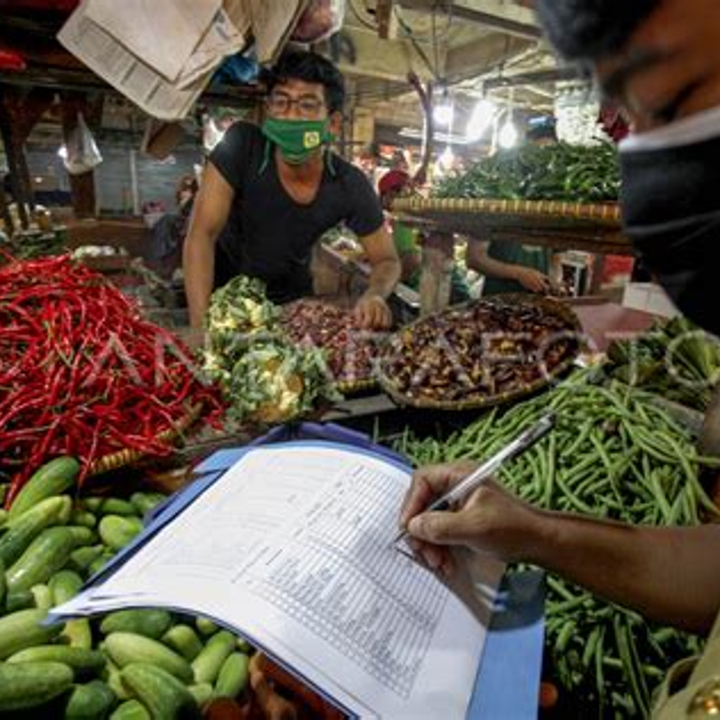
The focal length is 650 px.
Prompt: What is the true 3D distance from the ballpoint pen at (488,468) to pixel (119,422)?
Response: That's roughly 35.0 cm.

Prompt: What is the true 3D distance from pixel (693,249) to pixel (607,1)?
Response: That's roughly 10.7 cm.

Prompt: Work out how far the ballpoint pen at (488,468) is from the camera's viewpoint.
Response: 42.9 cm.

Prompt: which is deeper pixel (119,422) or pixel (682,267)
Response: The farther one is pixel (119,422).

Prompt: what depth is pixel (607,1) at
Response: 25.4 cm, roughly.

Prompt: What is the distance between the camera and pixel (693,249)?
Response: It's roughly 28.4 cm from the lens.

